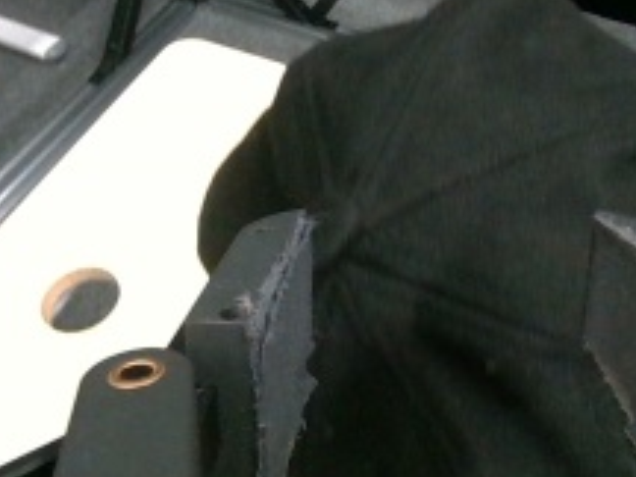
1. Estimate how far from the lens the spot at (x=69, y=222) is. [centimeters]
47.7 centimetres
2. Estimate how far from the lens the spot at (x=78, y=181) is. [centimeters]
49.8 centimetres
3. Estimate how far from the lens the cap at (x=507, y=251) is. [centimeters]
14.5 centimetres
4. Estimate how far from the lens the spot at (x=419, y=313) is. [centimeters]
14.9 centimetres
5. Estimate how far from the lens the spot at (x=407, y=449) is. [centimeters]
15.9 centimetres
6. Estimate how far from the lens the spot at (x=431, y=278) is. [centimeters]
14.9 centimetres
